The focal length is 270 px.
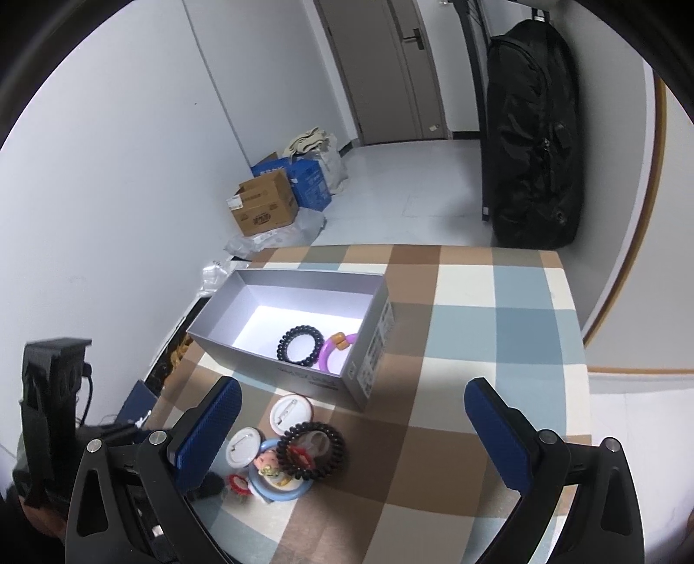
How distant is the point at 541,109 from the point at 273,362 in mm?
435

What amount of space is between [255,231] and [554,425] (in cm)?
124.0

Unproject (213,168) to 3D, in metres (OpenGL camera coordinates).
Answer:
(-0.646, 0.613, -1.001)

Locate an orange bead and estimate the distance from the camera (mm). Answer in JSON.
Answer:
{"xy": [338, 338], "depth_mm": 240}

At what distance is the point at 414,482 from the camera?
5.96 inches

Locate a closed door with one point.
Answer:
(381,69)

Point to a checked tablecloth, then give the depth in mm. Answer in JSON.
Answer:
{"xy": [499, 330], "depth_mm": 215}

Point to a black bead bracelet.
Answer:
(299, 347)

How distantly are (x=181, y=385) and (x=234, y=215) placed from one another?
1.01 m

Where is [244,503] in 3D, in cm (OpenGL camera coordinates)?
(-8.9, -16.5, -15.9)

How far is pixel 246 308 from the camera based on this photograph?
12.10 inches

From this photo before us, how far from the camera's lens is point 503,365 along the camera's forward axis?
192mm

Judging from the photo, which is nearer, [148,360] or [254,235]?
[148,360]

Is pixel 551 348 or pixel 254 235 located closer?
pixel 551 348

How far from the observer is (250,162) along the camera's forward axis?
1.21 metres

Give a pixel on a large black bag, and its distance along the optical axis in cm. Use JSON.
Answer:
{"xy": [533, 138], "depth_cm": 26.7}

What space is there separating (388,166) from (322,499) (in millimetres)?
1914

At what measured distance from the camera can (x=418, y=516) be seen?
13.2 centimetres

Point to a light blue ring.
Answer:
(279, 488)

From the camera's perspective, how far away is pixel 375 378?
0.22m

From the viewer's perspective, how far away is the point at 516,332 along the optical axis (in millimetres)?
207

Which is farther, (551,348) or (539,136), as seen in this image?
(539,136)

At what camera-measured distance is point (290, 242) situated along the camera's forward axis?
1093 millimetres
